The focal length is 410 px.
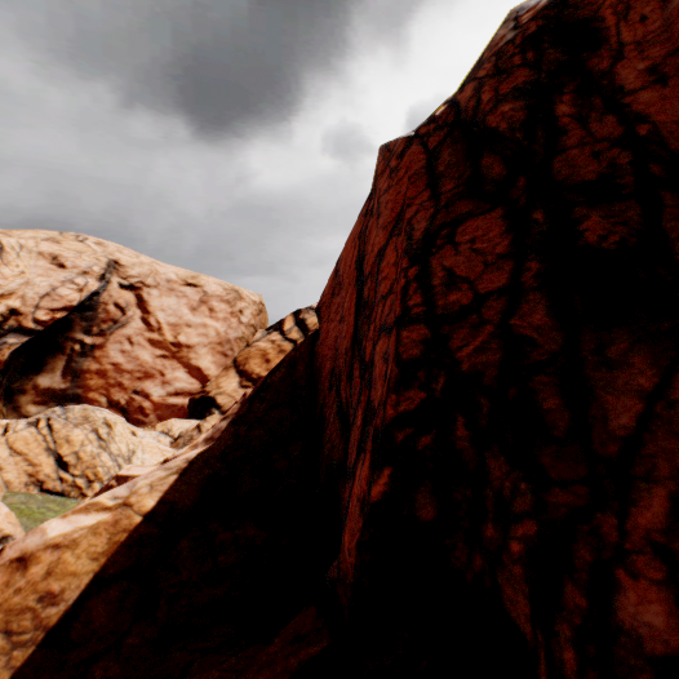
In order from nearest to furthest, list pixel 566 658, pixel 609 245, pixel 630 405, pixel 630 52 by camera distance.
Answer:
pixel 566 658 → pixel 630 405 → pixel 609 245 → pixel 630 52

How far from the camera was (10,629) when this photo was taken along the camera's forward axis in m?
8.58

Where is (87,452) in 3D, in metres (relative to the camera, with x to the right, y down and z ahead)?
(-14.41, 6.37, 24.40)

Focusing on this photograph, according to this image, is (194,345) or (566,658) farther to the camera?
(194,345)

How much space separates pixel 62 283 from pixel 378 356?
36.5 metres

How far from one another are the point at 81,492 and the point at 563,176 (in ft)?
86.0

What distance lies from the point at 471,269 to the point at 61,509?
24.0m

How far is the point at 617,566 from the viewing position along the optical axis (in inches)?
139

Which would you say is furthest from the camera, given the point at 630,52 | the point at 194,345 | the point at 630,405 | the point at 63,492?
the point at 194,345

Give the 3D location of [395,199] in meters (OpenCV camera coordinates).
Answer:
(1.20, -3.00, 8.61)

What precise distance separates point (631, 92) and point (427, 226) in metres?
3.44

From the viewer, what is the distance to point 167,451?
2890 centimetres

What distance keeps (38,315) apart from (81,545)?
30.2m

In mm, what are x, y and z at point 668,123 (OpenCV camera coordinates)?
(4340, -2863, 5195)

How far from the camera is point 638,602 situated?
129 inches

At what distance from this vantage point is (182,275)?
41682 mm

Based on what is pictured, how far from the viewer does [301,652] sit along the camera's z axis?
5.73 meters

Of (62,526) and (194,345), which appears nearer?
(62,526)

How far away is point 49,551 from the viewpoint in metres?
9.52

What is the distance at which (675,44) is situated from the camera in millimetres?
5546

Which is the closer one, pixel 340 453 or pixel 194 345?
pixel 340 453

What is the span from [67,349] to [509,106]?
127 ft

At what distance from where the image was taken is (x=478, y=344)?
5149 mm
